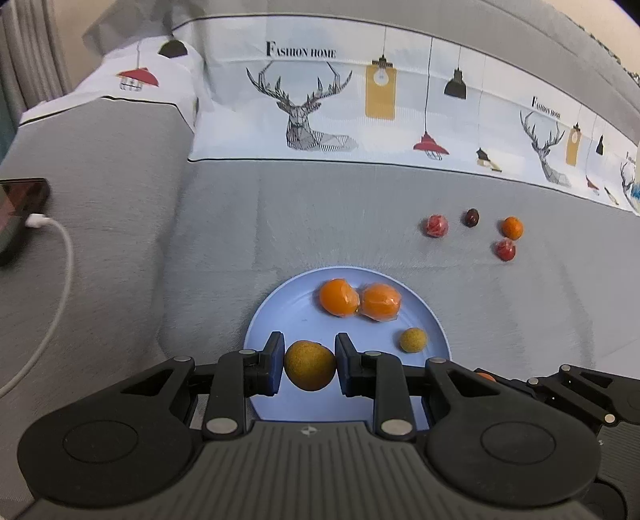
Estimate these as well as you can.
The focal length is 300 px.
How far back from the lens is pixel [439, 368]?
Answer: About 9.0 cm
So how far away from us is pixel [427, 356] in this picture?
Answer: About 28.2 cm
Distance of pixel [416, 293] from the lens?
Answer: About 33.5 cm
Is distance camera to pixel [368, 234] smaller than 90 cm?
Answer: Yes
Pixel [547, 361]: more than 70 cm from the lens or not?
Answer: No
